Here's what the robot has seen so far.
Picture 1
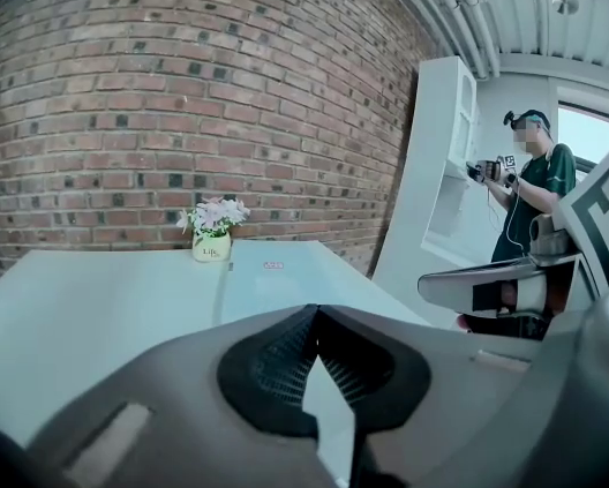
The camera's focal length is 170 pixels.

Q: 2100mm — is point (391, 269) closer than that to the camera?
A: Yes
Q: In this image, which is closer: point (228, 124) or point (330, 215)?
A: point (228, 124)
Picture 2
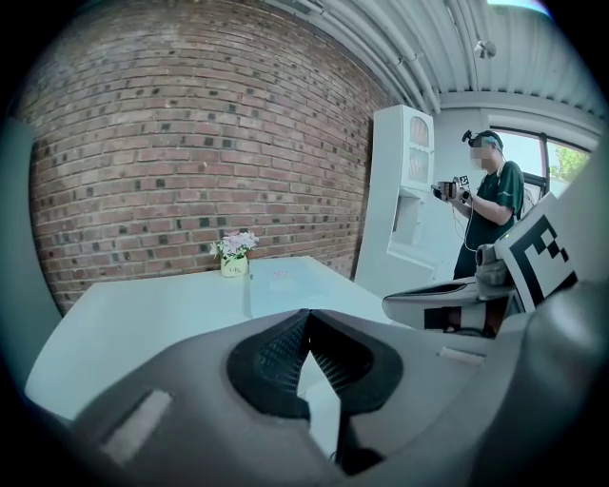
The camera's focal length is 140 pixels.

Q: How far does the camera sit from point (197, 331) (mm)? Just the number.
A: 294
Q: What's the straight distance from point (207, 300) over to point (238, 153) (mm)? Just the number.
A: 618
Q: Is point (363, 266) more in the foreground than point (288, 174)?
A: No
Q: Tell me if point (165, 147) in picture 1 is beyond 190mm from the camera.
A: Yes
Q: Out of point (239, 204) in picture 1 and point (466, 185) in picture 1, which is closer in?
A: point (239, 204) in picture 1
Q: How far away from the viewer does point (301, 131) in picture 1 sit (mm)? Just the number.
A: 578
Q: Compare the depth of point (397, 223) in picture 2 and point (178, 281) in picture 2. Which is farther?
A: point (397, 223) in picture 2
